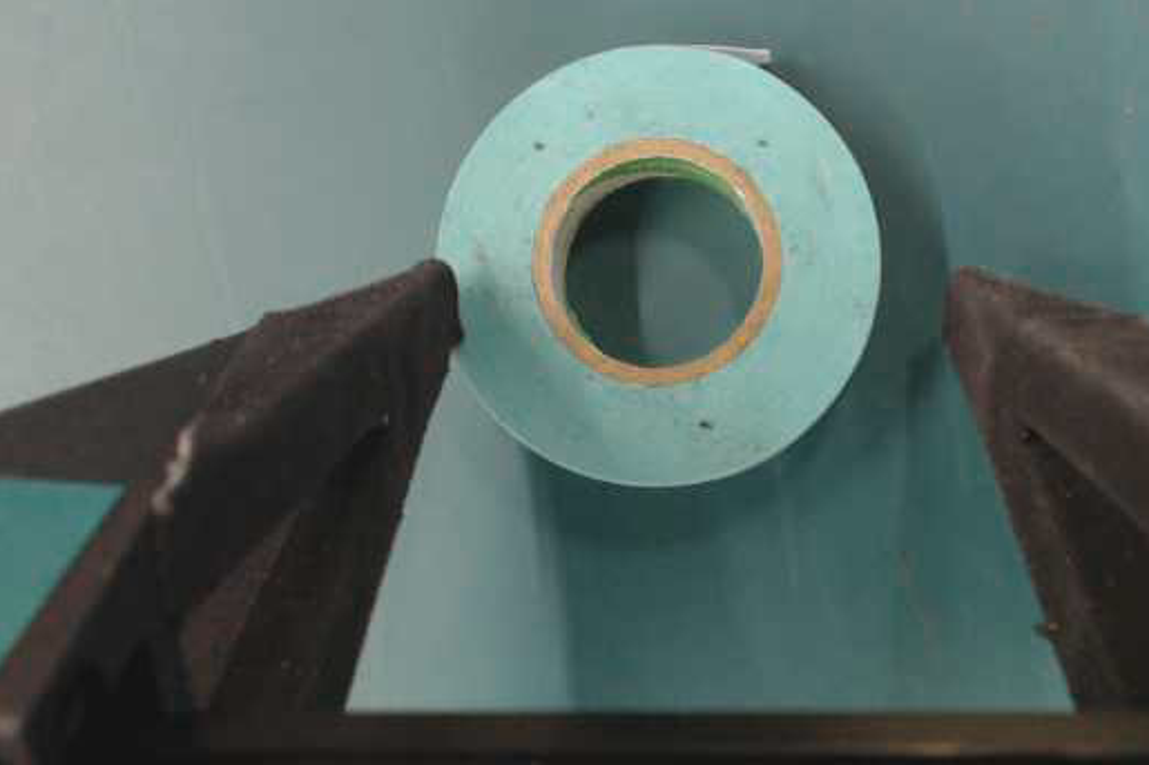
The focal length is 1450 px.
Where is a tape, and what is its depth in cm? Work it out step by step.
Position in the image: (625, 117)
Edge pixels: (626, 50), (696, 480)
Size in pixels = √((696 - 626)² + (480 - 50)²) = 436 px
True size ≈ 5.3 cm
Distance from the camera = focal length · true size / size in pixels = 1450 · 5.3 / 436 = 17.6 cm
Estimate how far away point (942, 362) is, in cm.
17.9
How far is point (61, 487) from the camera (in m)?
0.088
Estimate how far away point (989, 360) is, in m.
0.141
